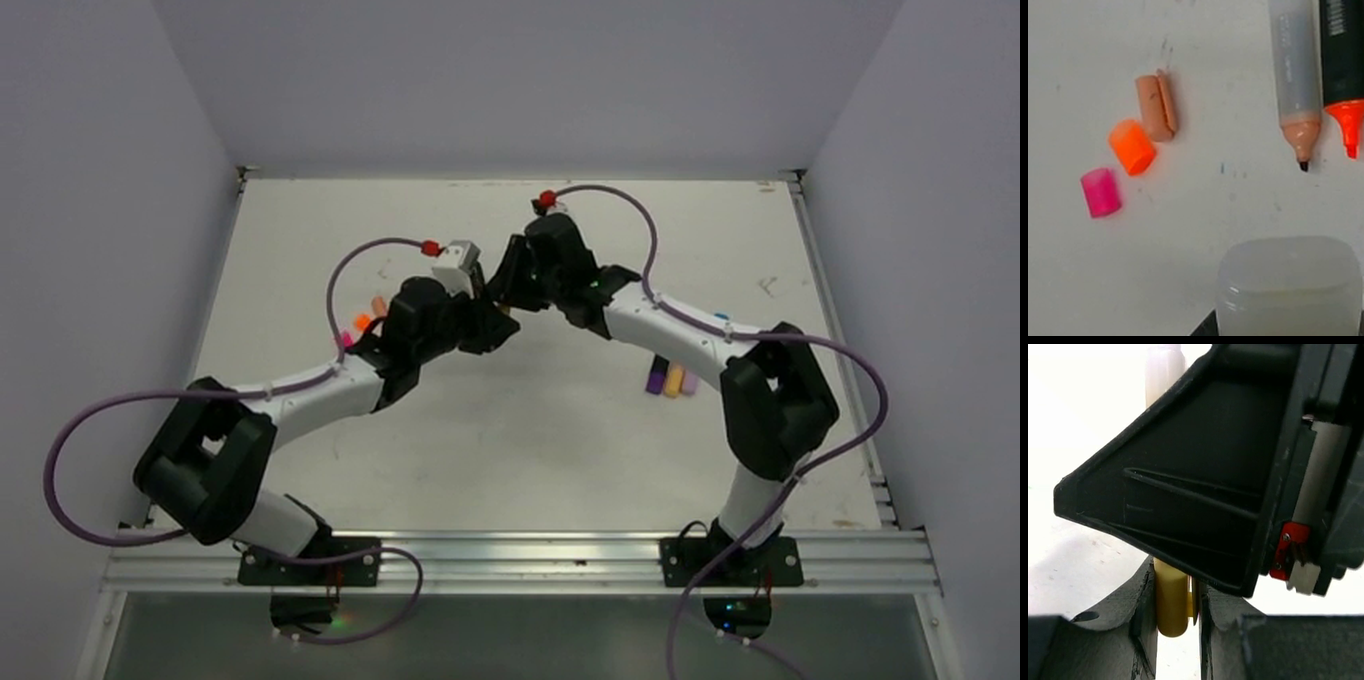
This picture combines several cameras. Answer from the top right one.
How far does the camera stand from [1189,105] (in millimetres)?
362

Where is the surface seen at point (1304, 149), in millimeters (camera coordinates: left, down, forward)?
(-58, -10, 290)

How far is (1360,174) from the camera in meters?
0.276

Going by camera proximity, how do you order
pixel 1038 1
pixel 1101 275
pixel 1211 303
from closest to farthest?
pixel 1211 303
pixel 1101 275
pixel 1038 1

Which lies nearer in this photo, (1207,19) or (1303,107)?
(1303,107)

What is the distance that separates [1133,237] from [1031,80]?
17.4 cm

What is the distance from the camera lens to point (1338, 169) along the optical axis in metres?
0.285

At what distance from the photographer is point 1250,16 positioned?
0.328 meters

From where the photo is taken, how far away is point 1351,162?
0.916 ft

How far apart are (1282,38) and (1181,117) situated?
9.6 centimetres

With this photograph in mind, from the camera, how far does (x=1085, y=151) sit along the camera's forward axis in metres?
0.437

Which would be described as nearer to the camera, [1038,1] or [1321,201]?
[1321,201]

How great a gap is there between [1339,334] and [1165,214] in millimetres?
281

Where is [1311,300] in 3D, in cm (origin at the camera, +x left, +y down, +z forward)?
(-2.1, 2.4, 9.8)

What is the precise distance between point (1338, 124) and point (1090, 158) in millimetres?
212

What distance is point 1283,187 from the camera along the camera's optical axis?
0.310 meters

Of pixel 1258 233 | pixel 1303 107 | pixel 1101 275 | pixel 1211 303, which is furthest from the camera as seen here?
pixel 1101 275

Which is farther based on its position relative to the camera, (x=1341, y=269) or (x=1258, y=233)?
(x=1258, y=233)

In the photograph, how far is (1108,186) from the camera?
1.336 feet

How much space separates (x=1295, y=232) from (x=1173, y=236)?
0.097 meters

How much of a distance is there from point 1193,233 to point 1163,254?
32 mm

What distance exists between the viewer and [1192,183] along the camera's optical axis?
0.360 meters

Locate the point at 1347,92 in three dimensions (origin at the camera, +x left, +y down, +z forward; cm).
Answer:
(-7.4, -3.7, 26.4)
